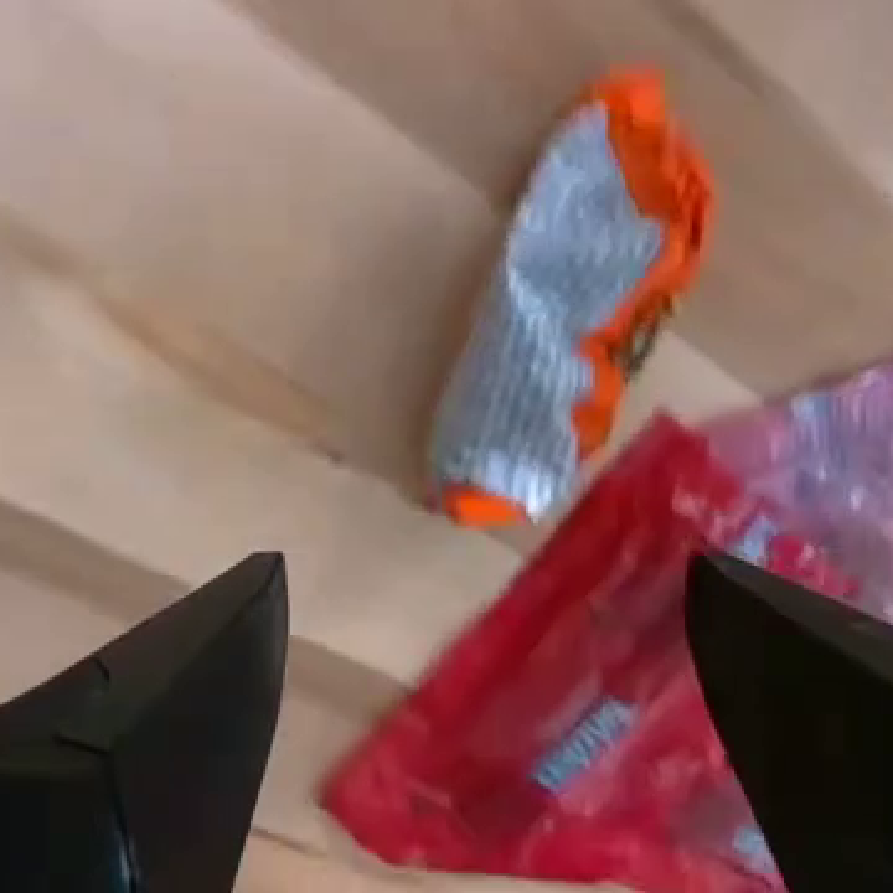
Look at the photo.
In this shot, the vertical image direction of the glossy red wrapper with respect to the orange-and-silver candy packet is down.
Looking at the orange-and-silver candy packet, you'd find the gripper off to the left in this shot.
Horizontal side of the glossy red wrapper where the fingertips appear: left
